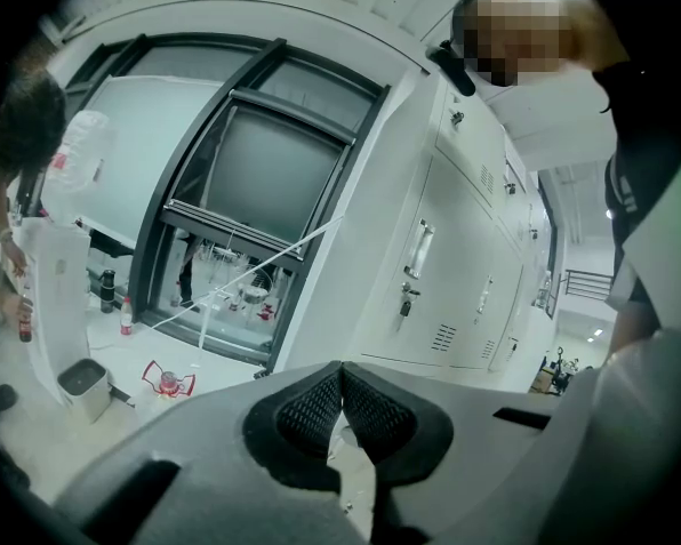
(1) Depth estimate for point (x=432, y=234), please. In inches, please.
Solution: approx. 12.3 in
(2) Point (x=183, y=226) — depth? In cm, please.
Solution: approx. 73.0 cm
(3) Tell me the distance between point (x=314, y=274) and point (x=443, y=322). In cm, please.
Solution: approx. 66.2 cm
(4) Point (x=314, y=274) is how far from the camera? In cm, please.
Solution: approx. 89.1 cm
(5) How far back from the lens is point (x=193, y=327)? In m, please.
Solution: approx. 0.885 m
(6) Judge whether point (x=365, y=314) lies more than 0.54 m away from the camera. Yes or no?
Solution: no
